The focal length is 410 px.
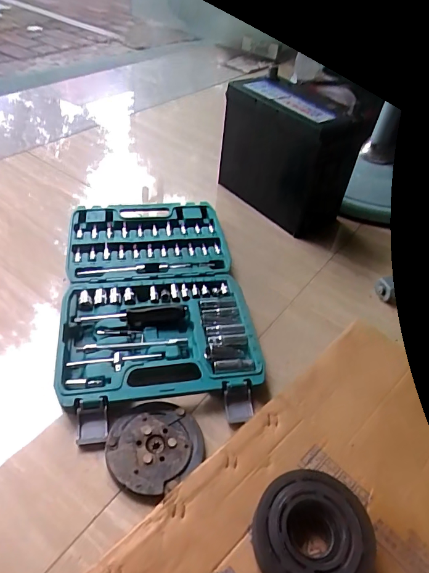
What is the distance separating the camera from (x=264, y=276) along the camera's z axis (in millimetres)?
658

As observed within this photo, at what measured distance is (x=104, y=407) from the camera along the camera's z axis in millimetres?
454

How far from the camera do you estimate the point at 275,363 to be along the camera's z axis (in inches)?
21.46

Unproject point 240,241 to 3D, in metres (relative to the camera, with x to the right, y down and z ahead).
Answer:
(0.047, -0.079, 0.726)

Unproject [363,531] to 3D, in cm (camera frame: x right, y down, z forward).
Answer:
(13.1, 21.4, 35.9)

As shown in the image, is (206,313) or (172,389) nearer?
(172,389)

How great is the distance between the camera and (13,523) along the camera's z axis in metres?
0.39

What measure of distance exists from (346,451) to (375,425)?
4.9cm

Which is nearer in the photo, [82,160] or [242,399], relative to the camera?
[242,399]

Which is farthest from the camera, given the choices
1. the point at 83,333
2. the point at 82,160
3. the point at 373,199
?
the point at 82,160

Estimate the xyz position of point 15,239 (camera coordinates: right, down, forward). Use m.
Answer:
(-0.336, -0.079, 0.690)

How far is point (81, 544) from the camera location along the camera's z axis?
1.238ft

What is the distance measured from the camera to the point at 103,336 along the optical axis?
525mm

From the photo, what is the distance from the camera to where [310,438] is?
1.487ft

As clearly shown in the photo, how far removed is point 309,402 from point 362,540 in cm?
15.3

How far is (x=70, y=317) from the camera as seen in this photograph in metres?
0.53

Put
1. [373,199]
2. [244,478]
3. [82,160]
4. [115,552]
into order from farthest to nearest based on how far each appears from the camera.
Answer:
[82,160]
[373,199]
[244,478]
[115,552]

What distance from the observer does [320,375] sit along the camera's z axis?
505 mm

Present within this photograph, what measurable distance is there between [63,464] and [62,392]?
0.07m

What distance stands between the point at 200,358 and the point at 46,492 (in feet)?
0.70

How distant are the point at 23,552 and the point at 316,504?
0.888 ft

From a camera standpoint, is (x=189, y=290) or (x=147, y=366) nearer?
(x=147, y=366)

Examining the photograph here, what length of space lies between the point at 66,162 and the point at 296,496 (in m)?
0.81
